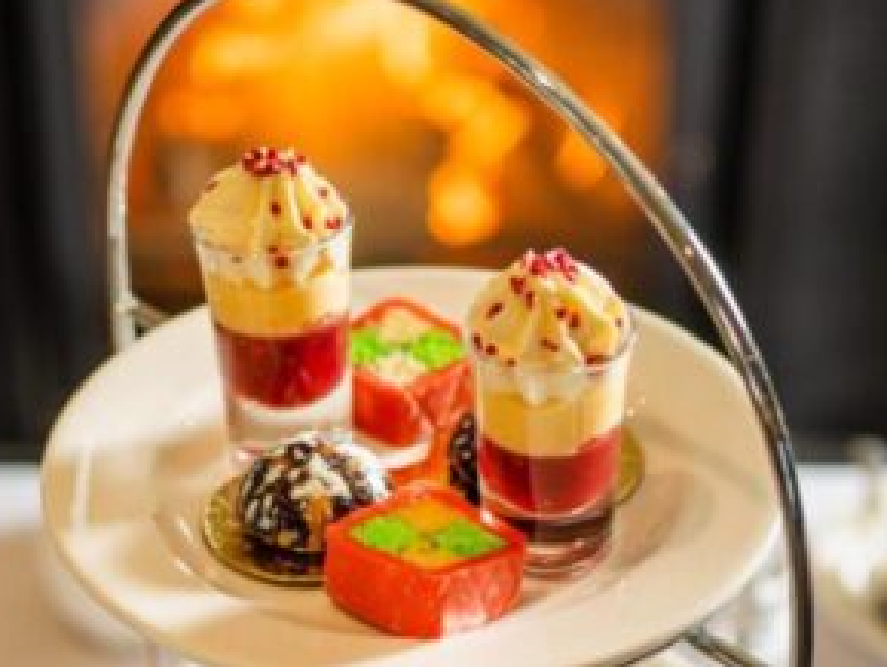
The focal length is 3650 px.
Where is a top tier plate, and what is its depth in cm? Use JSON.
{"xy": [319, 647], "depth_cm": 105.0}
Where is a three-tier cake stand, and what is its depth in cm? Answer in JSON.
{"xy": [509, 656], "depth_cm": 104.2}
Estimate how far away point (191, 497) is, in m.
1.127
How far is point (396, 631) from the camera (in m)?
1.055
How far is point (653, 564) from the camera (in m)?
1.081
